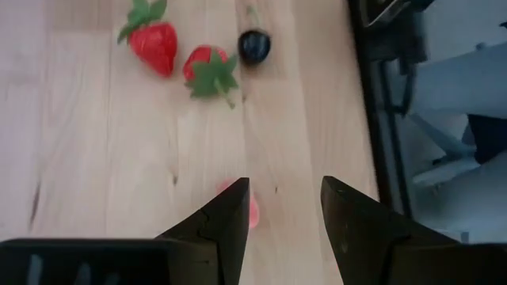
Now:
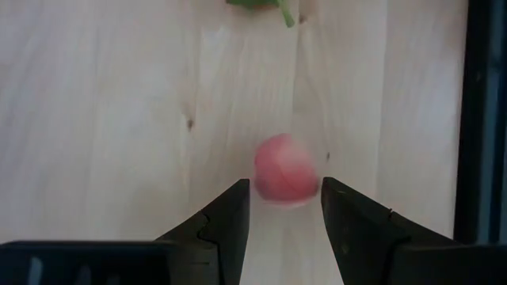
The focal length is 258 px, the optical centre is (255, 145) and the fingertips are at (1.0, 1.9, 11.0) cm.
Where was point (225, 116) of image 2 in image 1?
[199, 171]
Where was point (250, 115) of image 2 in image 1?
[217, 169]
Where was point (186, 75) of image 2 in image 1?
[169, 147]
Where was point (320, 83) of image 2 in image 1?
[263, 140]
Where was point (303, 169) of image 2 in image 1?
[257, 200]
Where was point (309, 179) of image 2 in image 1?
[260, 207]
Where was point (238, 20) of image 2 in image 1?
[200, 108]
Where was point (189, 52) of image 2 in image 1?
[170, 131]
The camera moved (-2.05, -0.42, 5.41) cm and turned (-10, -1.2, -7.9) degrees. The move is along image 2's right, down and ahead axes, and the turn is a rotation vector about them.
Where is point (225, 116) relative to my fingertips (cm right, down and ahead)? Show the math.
Match in image 1: (199, 171)
Lens distortion: small
Corrected for the turn = (199, 171) rotated by (10, 1.2, 7.9) degrees = (205, 118)
Shift in x = 205 - 225 = -20 px
Pixels from centre = 205 - 255 = -50 px
Depth = (focal length · move right - pixels from centre · move ahead) / shift = (258 · (-2.05) - (-50) · 5.41) / (-20) = (-528.9 - (-270.5)) / (-20) = -258.4 / (-20) = 12.9 cm
Right of the camera = (x - centre x) · depth / focal length = (225 - 255) · 12.9 / 258 = -1.5 cm
Down from the camera = (y - centre y) · depth / focal length = (116 - 145) · 12.9 / 258 = -1.5 cm
From the fingertips = (right, down, depth) - fingertips = (-1.5, -1.5, 12.9) - (1.0, 1.9, 11.0) = (-2.5, -3.4, 1.9) cm
Between the fingers? no
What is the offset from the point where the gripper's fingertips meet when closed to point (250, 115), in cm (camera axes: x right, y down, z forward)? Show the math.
Match in image 1: (217, 169)
Lens distortion: small
Corrected for the turn = (217, 169) rotated by (10, 1.2, 7.9) degrees = (223, 119)
Shift in x = 223 - 250 = -27 px
Pixels from centre = 223 - 255 = -32 px
Depth = (focal length · move right - pixels from centre · move ahead) / shift = (258 · (-2.05) - (-32) · 5.41) / (-27) = (-528.9 - (-173.12)) / (-27) = -355.78 / (-27) = 13.2 cm
Right of the camera = (x - centre x) · depth / focal length = (250 - 255) · 13.2 / 258 = -0.3 cm
Down from the camera = (y - centre y) · depth / focal length = (115 - 145) · 13.2 / 258 = -1.5 cm
From the fingertips = (right, down, depth) - fingertips = (-0.3, -1.5, 13.2) - (1.0, 1.9, 11.0) = (-1.3, -3.4, 2.2) cm
Between the fingers? no
